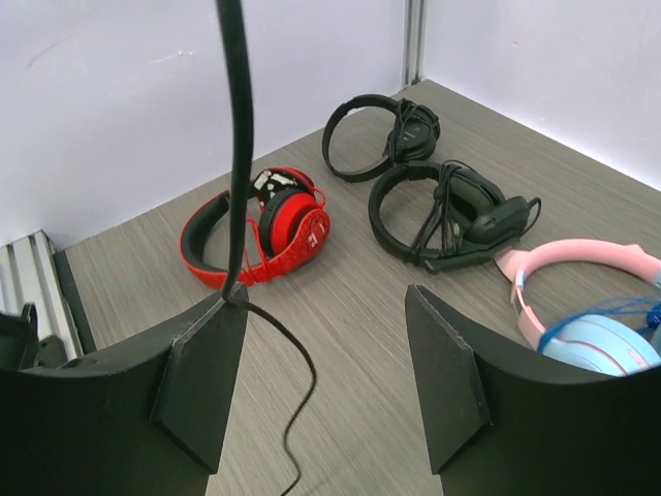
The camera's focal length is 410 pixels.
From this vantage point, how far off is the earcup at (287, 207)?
46.4 cm
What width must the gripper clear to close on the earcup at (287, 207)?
4.5 cm
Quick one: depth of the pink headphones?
33.4 cm
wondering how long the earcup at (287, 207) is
7.6 cm
